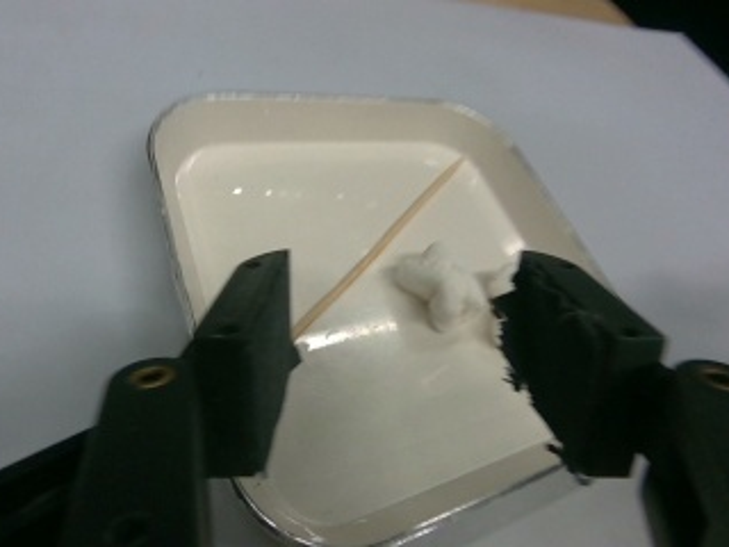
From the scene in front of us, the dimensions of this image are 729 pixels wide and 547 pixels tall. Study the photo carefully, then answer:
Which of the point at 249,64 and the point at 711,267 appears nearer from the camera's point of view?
the point at 249,64

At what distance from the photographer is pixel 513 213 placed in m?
0.210

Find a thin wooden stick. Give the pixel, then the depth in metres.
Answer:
[377, 249], 0.180 metres

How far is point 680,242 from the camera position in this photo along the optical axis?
0.258m

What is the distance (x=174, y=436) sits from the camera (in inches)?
2.26

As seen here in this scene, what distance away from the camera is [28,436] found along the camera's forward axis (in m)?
0.113

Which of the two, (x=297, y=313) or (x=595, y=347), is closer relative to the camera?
(x=595, y=347)

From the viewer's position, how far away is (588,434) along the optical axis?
77 millimetres

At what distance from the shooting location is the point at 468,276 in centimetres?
17.3

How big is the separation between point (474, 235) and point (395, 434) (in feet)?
0.303

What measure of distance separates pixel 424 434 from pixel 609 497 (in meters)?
0.067

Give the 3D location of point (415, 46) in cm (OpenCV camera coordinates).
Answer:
(2.8, -12.5, 27.2)

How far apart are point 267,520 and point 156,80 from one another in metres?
0.165

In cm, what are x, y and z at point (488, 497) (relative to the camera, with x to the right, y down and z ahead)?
(3.2, 5.8, 12.9)

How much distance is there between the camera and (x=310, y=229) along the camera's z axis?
17.4 cm

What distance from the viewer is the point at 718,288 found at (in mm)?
248

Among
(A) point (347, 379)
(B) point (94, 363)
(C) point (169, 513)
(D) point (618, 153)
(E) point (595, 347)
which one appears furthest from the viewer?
(D) point (618, 153)

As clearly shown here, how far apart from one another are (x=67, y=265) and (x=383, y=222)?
0.106 metres
